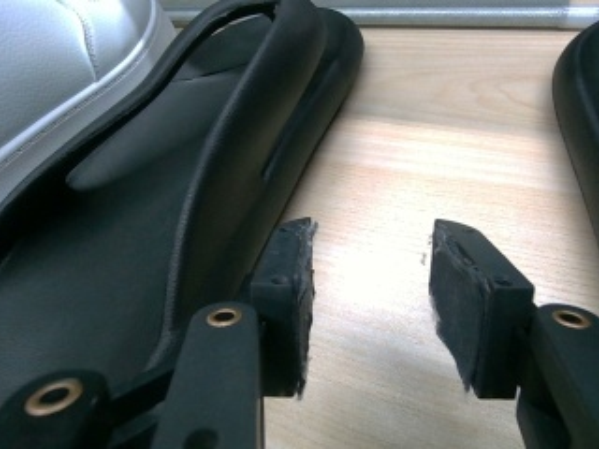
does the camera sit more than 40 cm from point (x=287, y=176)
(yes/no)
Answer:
no
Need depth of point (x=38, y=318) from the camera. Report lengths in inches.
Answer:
The camera is 5.5 in from point (x=38, y=318).
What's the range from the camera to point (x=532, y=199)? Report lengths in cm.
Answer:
It's roughly 14.5 cm from the lens.
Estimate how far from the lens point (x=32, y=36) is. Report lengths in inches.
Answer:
7.7 in, roughly.
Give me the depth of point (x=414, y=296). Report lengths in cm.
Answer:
Its depth is about 13.1 cm.
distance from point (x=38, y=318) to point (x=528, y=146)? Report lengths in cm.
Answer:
Roughly 19.2 cm in a straight line.
